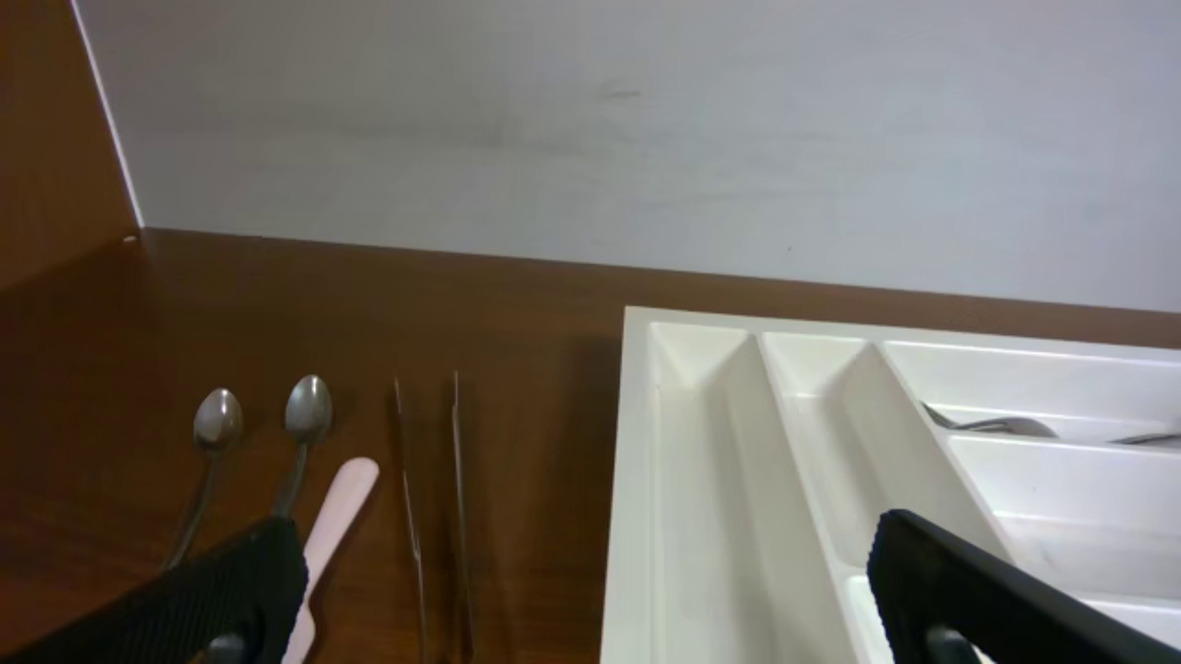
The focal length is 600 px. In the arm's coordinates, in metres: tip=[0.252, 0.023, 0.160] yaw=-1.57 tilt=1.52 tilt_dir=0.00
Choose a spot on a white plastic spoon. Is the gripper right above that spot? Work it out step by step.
White plastic spoon: at (355, 480)
Where the gripper would land: below the image
Offset right in the image ≈ -0.124 m
Offset up in the image ≈ 0.183 m
Image right, in the arm's axes = (cos(yaw), sin(yaw)) = (cos(-1.57), sin(-1.57)) = (0.001, -1.000)
Image up, in the arm's axes = (-sin(yaw), cos(yaw)) = (1.000, 0.001)
Move = offset right × image right + offset up × image up = -0.124 × (0.001, -1.000) + 0.183 × (1.000, 0.001) = (0.183, 0.124) m
New position = tip + move = (0.252, 0.023) + (0.183, 0.124) = (0.435, 0.147) m
Distance to move = √(0.183² + 0.124²) = 0.221 m
Lined up (within 0.02 m)? 0.221 ≥ 0.02, so no
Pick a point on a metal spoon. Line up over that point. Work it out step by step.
Metal spoon: at (309, 403)
Where the gripper would land: below the image
Offset right in the image ≈ -0.169 m
Offset up in the image ≈ 0.236 m
Image right, in the arm's axes = (cos(yaw), sin(yaw)) = (cos(-1.57), sin(-1.57)) = (0.001, -1.000)
Image up, in the arm's axes = (-sin(yaw), cos(yaw)) = (1.000, 0.001)
Move = offset right × image right + offset up × image up = -0.169 × (0.001, -1.000) + 0.236 × (1.000, 0.001) = (0.236, 0.169) m
New position = tip + move = (0.252, 0.023) + (0.236, 0.169) = (0.488, 0.192) m
Distance to move = √(0.236² + 0.169²) = 0.290 m
Lined up to begin with (within 0.02 m)? 0.290 ≥ 0.02, so no
